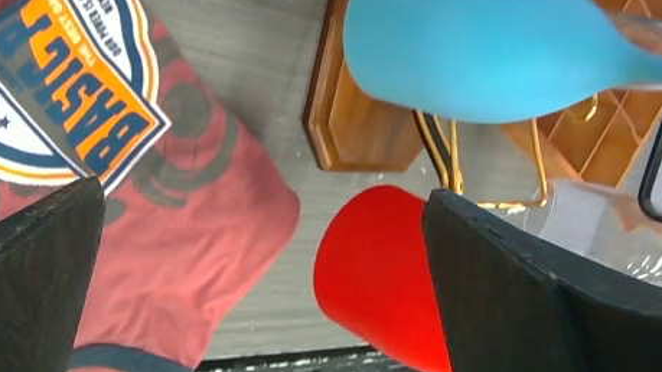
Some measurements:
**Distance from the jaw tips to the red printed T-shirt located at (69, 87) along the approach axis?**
Looks like 123 mm.

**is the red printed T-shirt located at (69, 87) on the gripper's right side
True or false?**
false

